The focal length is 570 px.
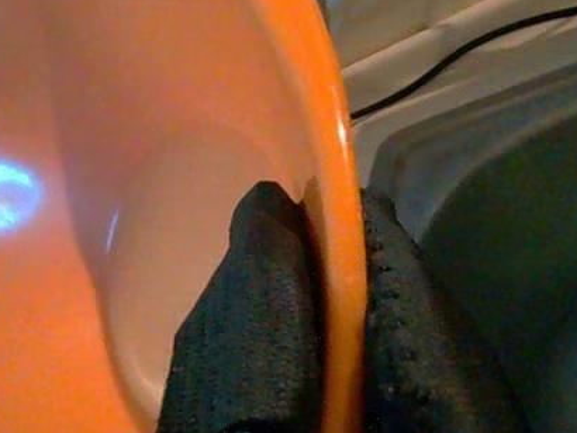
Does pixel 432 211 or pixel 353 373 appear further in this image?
pixel 432 211

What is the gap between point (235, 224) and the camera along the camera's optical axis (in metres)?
0.081

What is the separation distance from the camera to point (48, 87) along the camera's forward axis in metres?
0.181

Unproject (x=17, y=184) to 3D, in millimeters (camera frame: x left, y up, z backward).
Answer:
(98, 11, -199)

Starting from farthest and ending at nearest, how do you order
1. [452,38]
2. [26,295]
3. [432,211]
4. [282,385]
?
[452,38] > [432,211] > [26,295] > [282,385]

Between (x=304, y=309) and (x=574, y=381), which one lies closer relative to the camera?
(x=304, y=309)

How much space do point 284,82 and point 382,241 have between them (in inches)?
1.01

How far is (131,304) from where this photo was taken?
179 millimetres

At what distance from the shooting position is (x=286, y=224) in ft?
0.255

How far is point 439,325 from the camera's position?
0.063m

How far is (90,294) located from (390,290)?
0.495 ft

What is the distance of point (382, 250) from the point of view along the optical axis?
0.230 feet

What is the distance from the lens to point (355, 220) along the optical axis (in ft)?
0.227

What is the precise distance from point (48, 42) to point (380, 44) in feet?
0.981

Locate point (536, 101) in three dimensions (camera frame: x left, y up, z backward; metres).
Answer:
(-0.145, 0.067, -0.325)

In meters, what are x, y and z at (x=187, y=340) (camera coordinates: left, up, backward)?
(0.012, -0.014, -0.065)

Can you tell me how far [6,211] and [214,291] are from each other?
0.162 meters

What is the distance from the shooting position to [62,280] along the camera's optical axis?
7.69 inches

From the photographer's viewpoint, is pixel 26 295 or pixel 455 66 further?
pixel 455 66

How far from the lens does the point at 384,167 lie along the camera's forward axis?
364 mm

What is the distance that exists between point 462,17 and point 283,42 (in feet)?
1.153

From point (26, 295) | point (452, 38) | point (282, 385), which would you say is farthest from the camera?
point (452, 38)

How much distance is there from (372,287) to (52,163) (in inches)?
6.27
